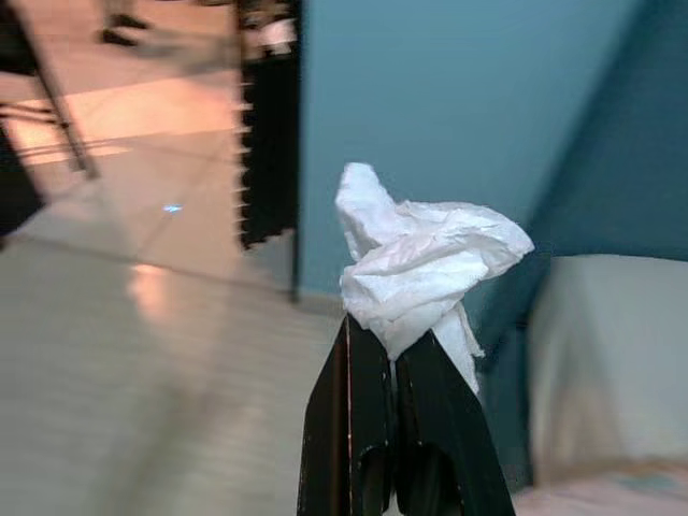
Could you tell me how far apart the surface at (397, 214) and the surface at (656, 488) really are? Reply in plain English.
The 3D distance between the surface at (397, 214) and the surface at (656, 488) comes to 16.6 inches.
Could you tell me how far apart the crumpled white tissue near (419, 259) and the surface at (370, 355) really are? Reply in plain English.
The 3D distance between the crumpled white tissue near (419, 259) and the surface at (370, 355) comes to 0.9 inches.
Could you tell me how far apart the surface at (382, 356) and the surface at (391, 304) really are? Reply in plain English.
The 3D distance between the surface at (382, 356) and the surface at (391, 304) comes to 0.4 inches.
